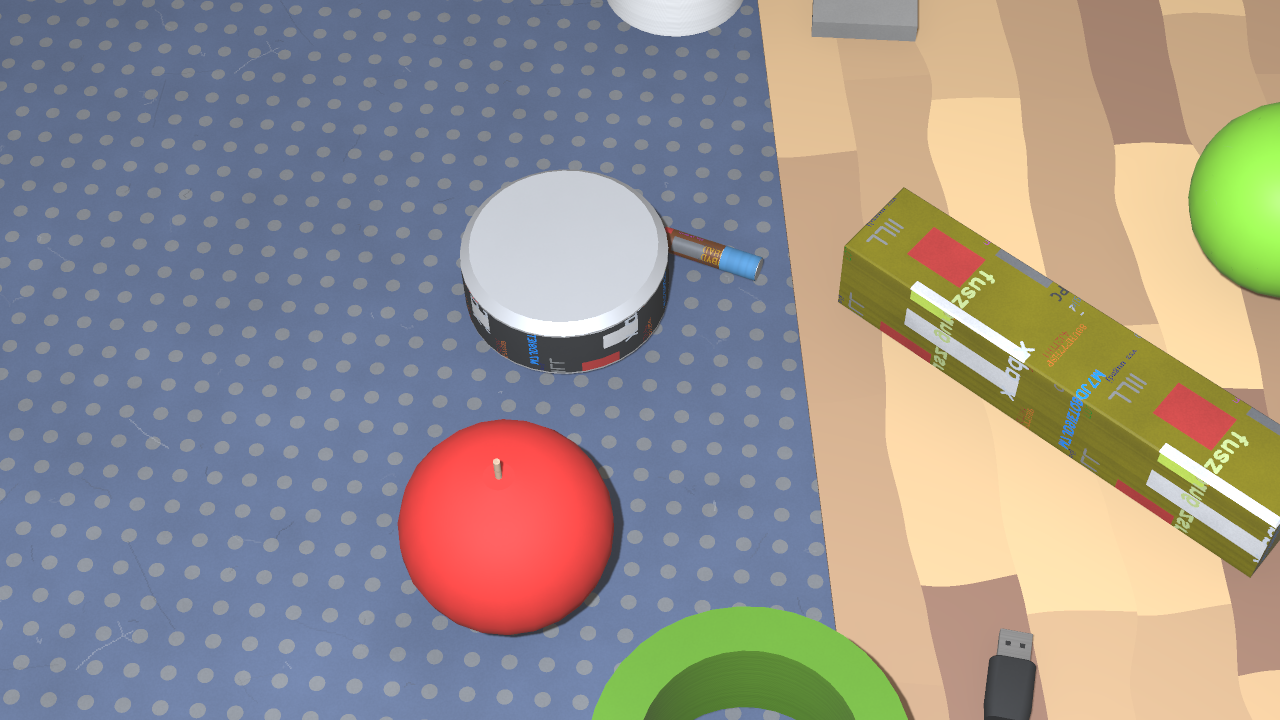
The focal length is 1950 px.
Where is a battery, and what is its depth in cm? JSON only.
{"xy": [713, 254], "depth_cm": 82.0}
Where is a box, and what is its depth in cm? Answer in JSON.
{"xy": [1071, 376], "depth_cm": 74.4}
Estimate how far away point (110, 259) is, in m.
0.836
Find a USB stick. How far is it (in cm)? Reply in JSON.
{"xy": [1010, 678], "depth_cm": 70.9}
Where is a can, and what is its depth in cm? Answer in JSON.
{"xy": [565, 271], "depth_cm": 78.5}
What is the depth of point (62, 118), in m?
0.881
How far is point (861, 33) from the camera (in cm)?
89.3
